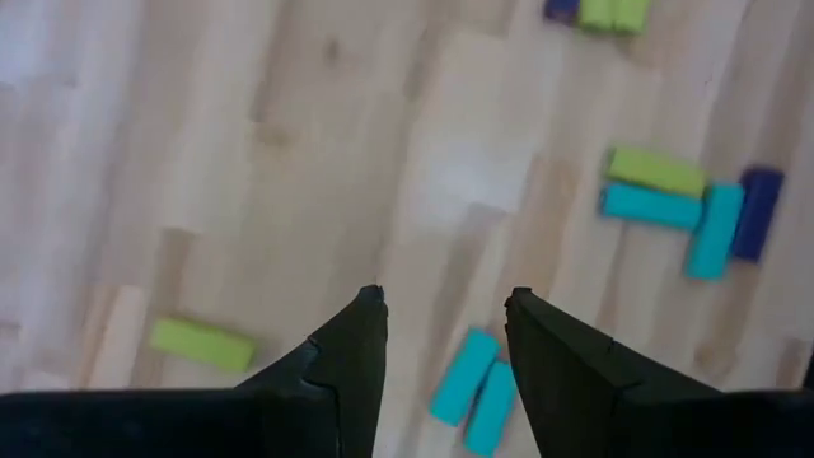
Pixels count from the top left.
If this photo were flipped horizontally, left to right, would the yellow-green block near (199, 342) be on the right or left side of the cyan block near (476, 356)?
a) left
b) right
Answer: b
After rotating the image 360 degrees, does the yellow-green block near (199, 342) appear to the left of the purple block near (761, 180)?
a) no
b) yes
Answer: b
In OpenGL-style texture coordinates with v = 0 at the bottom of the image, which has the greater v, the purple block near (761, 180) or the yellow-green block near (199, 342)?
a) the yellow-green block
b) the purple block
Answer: b
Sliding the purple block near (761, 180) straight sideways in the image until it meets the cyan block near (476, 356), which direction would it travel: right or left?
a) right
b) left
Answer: b
